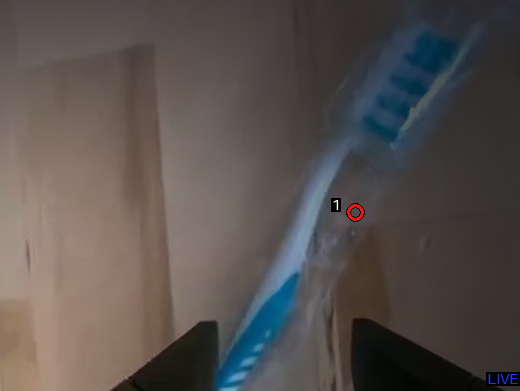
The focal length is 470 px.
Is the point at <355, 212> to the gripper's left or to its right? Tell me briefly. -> In this image, the point at <355, 212> sits on the gripper's right.
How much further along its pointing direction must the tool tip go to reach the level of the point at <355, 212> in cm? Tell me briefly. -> The gripper's remaining advance to be level with the point at <355, 212> is 2.1 centimeters.
